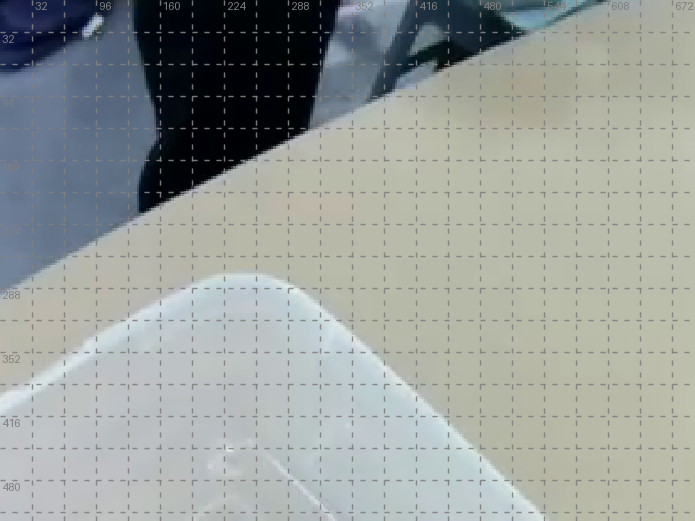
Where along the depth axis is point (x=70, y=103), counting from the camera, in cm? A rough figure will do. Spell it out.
One hundred eighty-nine centimetres
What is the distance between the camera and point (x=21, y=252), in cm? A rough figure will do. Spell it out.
One hundred sixty-five centimetres
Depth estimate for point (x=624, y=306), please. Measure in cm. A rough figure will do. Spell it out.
Fifty-five centimetres
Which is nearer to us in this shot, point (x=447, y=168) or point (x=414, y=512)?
Point (x=414, y=512)
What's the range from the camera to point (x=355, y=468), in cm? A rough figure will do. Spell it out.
Forty-one centimetres
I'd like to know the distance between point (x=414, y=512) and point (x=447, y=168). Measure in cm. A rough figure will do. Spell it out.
Twenty-seven centimetres
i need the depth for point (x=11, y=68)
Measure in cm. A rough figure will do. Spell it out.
One hundred ninety-three centimetres
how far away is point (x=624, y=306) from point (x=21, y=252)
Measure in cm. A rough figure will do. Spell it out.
One hundred thirty-four centimetres
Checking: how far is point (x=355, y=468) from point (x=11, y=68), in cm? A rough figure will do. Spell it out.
One hundred seventy-seven centimetres
